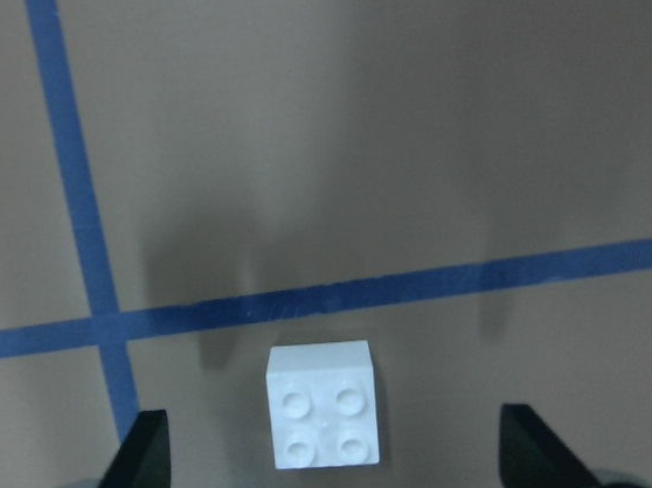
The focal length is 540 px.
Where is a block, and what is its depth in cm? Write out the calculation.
Position in the image: (320, 383)
Opposite edges: (317, 345), (326, 466)
Size in pixels = √((326 − 317)² + (466 − 345)²) = 121 px
True size ≈ 3.6 cm
Distance from the camera = focal length × true size / size in pixels = 540 × 3.6 / 121 = 16.1 cm
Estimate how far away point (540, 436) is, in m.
0.12
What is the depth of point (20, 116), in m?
0.17
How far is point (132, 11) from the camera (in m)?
0.17
